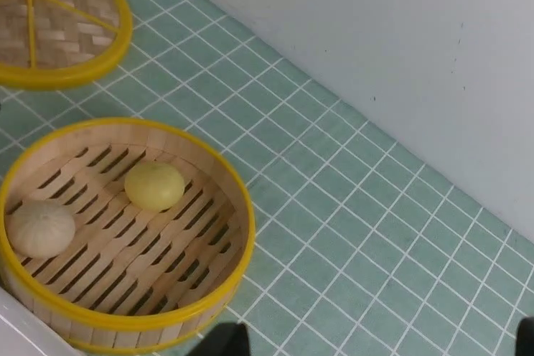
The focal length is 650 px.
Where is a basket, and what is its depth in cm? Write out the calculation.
Location: (138, 283)
Edge pixels: (45, 322), (198, 140)
Size in the image = √((198 − 45)² + (322 − 140)²) = 238 px
Actual size ≈ 23.1 cm
Depth = focal length × actual size / size in the image = 650 × 23.1 / 238 = 63.1 cm
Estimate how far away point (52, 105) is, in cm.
72.0
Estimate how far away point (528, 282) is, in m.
0.830
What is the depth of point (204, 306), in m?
0.574
